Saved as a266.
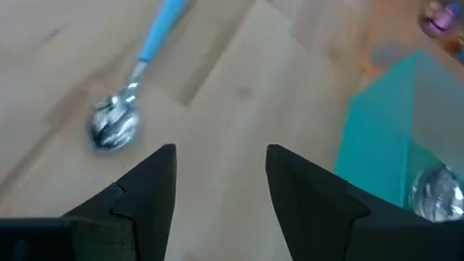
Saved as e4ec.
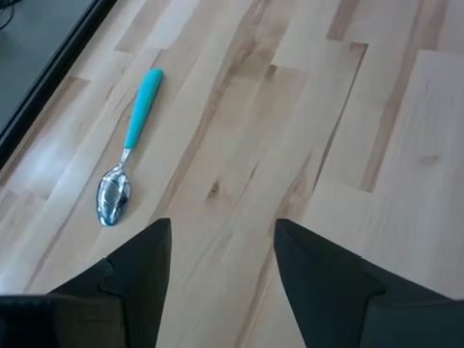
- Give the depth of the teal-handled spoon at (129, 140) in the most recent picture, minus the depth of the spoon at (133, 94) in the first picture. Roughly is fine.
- 0.14 meters
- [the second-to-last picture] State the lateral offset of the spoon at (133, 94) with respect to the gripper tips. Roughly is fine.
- left 0.05 meters
